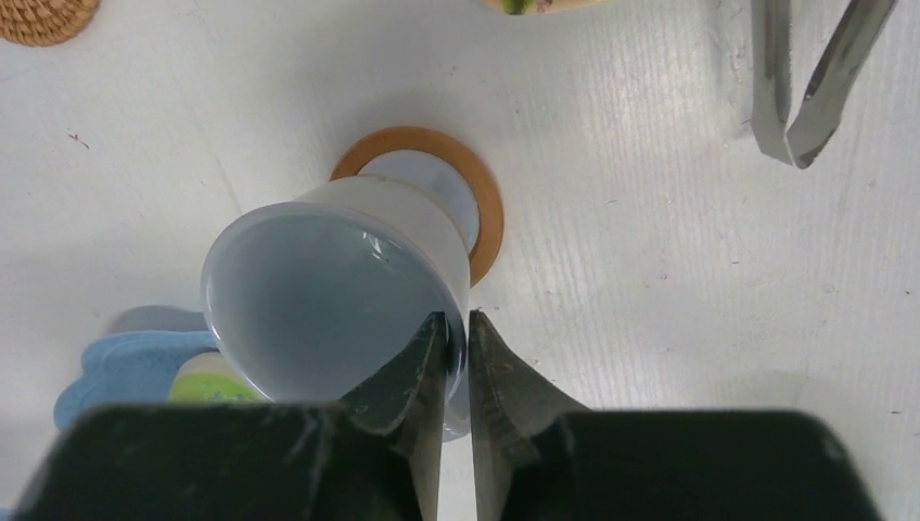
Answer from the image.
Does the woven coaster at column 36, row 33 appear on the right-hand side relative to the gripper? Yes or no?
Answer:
No.
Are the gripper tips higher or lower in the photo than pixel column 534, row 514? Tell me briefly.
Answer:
The gripper tips are higher in the photo.
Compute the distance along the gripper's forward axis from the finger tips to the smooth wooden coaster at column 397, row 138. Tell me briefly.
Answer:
Something like 101 millimeters.
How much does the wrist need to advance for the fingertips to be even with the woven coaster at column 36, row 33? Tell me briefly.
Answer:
144 millimeters from the fingertips.
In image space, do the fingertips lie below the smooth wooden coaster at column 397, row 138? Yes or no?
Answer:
Yes.
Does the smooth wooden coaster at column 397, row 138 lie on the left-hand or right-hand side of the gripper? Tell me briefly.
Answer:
left
